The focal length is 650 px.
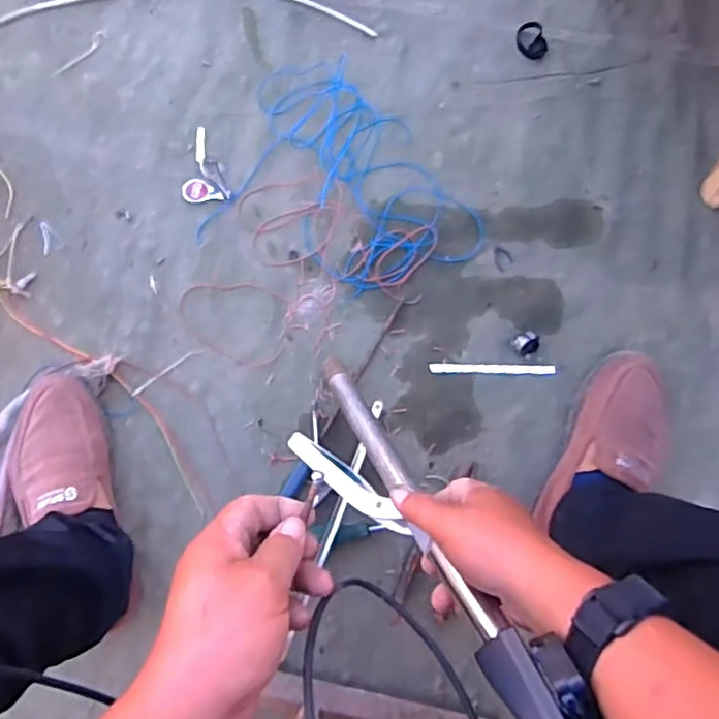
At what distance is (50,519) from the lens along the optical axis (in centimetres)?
58.0

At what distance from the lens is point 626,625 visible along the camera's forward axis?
1.205 feet

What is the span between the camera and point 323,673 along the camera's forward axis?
72.0cm

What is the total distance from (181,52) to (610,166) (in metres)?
0.498

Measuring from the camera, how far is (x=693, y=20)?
0.738 metres

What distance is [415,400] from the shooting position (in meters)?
0.722

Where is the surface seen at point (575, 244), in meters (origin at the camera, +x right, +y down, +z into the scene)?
(0.238, -0.131, 0.732)

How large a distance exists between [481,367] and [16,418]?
49.9cm

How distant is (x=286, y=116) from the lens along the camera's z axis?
69.9cm

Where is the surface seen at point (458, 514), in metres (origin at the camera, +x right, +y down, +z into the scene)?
(0.066, 0.104, 0.467)

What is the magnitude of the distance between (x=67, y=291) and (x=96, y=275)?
3.6cm

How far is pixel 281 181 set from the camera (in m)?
0.694

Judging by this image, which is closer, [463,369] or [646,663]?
[646,663]

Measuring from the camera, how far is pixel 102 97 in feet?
2.185

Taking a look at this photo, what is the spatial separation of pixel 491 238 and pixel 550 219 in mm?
67

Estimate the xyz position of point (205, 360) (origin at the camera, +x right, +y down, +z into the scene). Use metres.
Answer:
(-0.170, -0.001, 0.700)

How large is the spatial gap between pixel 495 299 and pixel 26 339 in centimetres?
51.7

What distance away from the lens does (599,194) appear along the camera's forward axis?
2.413ft

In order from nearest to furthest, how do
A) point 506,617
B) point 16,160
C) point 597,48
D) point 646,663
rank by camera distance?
point 646,663
point 506,617
point 16,160
point 597,48

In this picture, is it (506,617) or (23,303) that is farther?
(23,303)

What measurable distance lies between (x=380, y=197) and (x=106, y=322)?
0.331 m

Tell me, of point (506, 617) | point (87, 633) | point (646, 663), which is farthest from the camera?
point (87, 633)

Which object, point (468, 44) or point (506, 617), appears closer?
point (506, 617)
